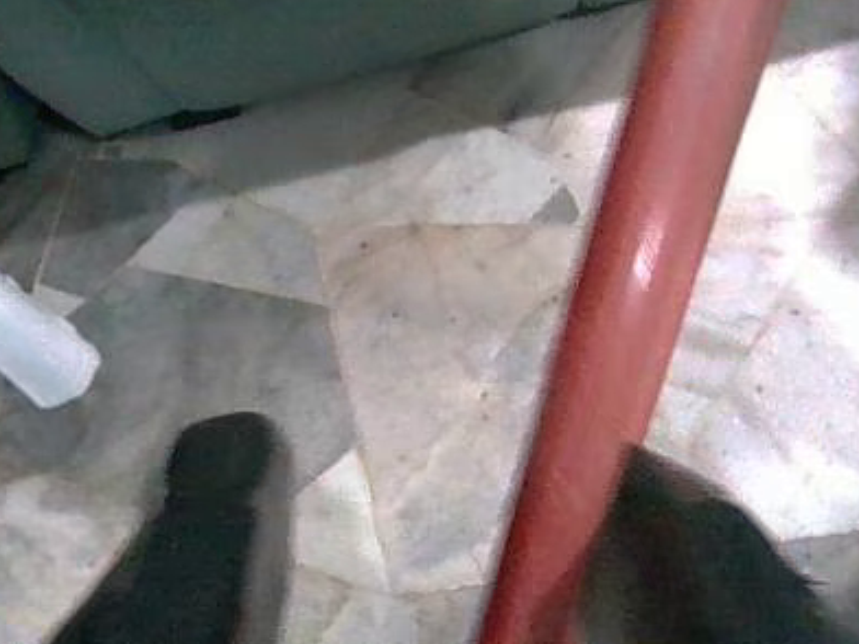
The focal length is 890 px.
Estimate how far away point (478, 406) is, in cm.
94.1
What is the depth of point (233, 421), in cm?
9.1
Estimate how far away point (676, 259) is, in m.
0.084
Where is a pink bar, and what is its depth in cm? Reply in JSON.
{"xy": [621, 329], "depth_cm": 8.3}
